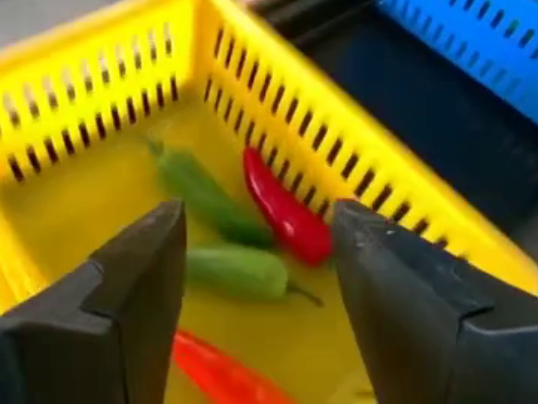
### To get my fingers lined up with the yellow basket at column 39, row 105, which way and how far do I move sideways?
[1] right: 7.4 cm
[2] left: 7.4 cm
2

